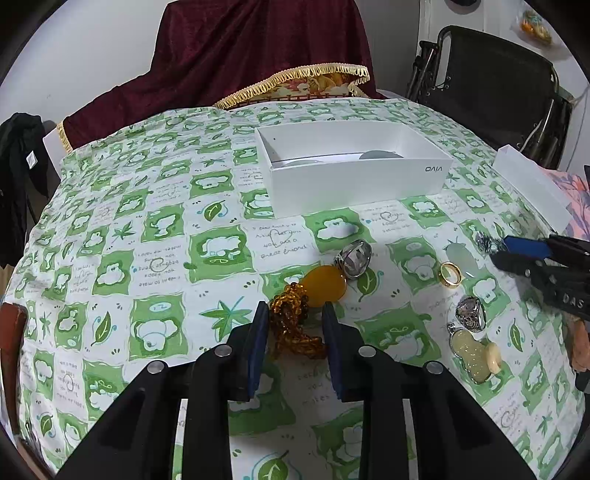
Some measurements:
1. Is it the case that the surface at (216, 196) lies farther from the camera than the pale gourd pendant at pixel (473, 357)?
yes
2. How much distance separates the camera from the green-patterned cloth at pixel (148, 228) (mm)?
168 millimeters
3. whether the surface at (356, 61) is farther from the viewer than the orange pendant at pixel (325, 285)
yes
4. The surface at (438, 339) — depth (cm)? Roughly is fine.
11 centimeters
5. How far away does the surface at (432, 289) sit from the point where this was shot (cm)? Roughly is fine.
14 centimeters
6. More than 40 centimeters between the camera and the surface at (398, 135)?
no
